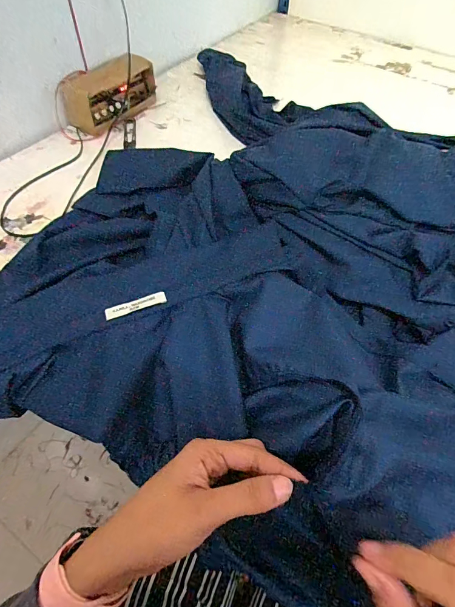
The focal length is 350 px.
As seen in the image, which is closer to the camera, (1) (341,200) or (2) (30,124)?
(1) (341,200)

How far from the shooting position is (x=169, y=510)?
0.222m

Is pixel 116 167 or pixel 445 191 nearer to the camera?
pixel 445 191

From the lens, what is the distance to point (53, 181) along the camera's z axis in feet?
1.907

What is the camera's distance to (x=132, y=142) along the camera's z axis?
657mm

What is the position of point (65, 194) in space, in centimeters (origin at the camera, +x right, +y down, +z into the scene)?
(-26.2, -17.7, 56.8)

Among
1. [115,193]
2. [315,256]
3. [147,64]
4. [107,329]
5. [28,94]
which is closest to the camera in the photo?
[107,329]

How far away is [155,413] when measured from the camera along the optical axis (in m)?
0.348

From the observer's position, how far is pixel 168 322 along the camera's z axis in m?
0.385

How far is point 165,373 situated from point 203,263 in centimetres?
14.0

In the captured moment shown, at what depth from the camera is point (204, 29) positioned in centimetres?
86.1

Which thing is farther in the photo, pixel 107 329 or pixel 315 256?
pixel 315 256

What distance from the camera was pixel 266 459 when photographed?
24.8cm

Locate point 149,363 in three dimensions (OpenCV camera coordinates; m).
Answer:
(-0.082, 0.063, 0.368)

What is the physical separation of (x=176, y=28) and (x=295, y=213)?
61.8 cm

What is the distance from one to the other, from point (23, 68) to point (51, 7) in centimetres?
10.7

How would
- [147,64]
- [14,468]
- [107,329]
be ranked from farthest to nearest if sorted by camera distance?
[14,468] > [147,64] > [107,329]

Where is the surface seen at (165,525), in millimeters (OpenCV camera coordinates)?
(-39, 138, 217)

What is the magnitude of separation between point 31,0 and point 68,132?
18.9 centimetres

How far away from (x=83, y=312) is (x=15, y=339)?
76 millimetres

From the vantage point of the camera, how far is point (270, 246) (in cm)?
42.8

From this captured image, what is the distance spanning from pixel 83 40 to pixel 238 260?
1.812ft

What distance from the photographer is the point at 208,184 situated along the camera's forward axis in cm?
48.1
